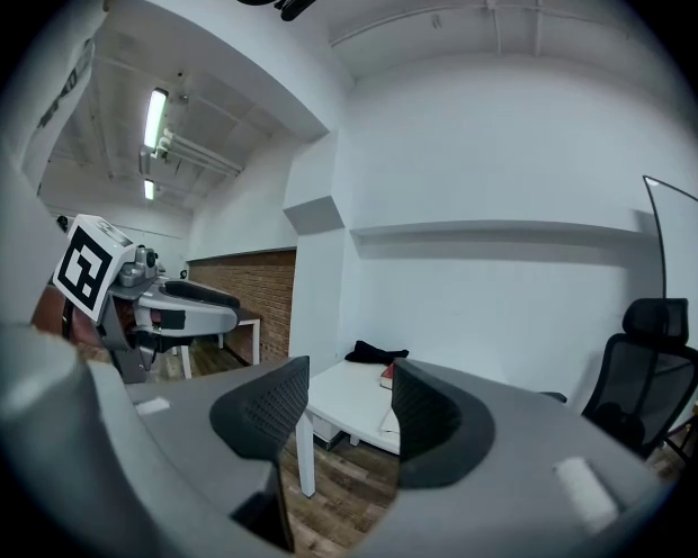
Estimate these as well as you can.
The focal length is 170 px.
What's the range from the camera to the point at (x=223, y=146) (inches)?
about 75.6 inches
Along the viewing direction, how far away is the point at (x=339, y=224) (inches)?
about 36.0 inches
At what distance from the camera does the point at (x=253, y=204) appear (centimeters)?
about 164.5 centimeters
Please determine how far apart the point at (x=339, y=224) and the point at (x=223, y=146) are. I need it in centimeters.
about 283.1 centimeters
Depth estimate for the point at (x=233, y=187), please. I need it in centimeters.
about 214.1 centimeters
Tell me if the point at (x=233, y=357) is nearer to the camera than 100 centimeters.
no
